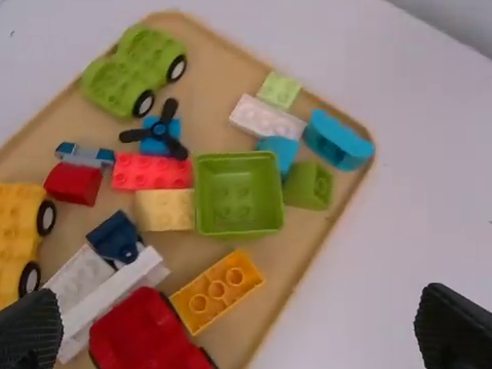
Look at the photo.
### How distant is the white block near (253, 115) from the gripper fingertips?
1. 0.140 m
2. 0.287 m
2

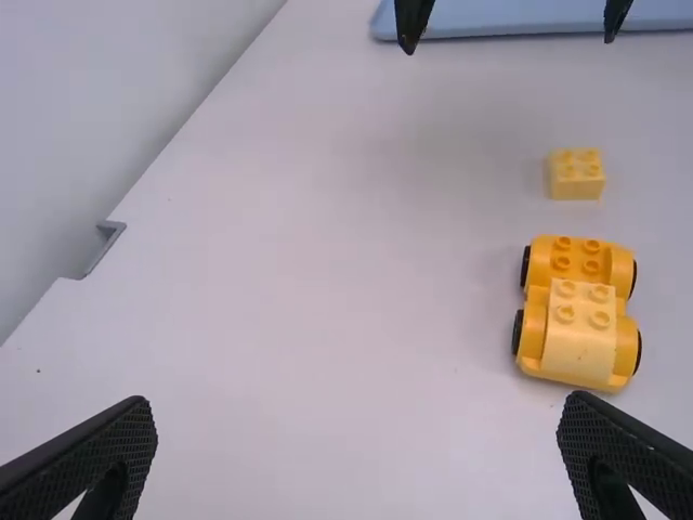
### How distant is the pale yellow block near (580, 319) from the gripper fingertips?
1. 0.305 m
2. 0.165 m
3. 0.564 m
2

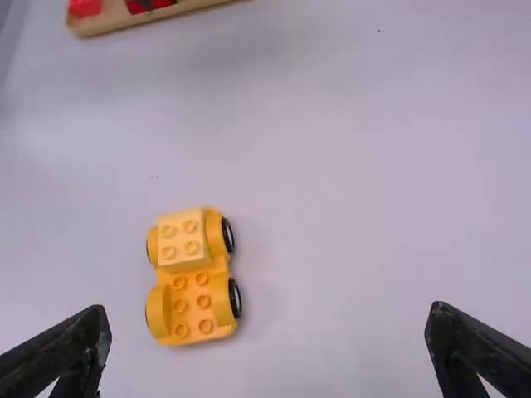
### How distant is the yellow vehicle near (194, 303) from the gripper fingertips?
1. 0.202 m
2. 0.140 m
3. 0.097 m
2

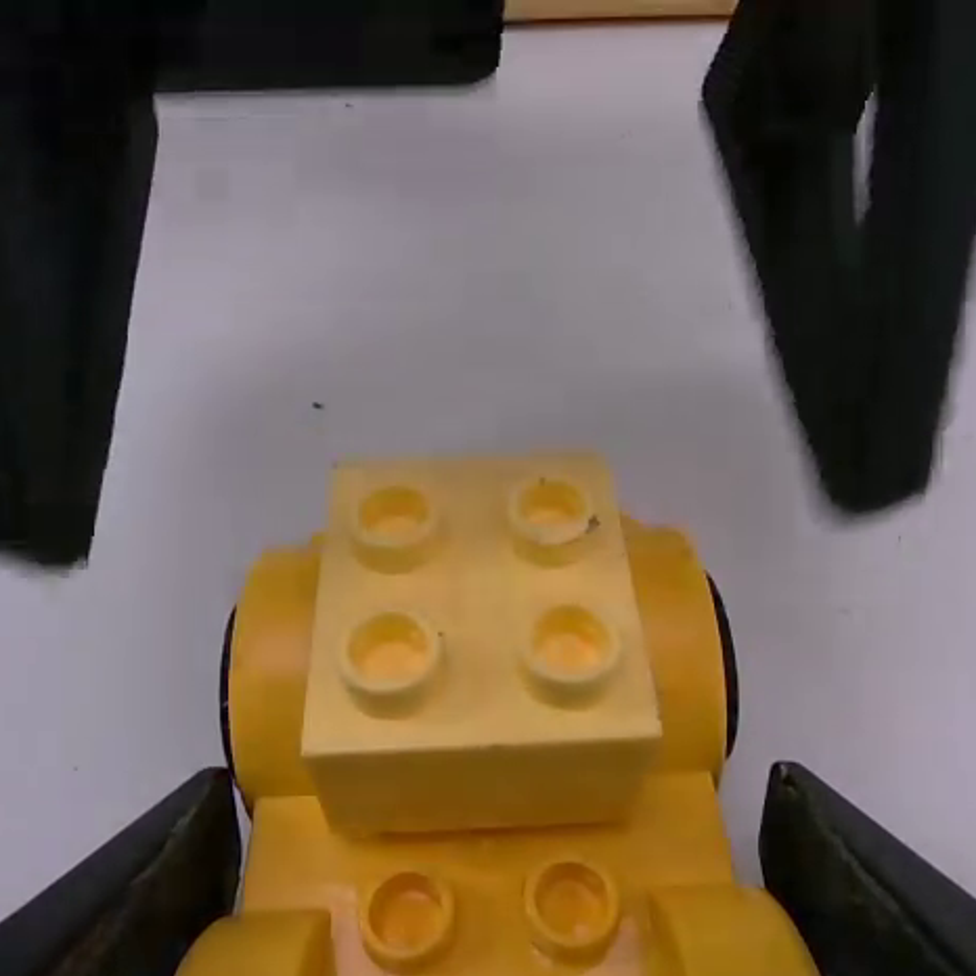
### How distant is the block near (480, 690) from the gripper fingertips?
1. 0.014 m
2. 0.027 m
2

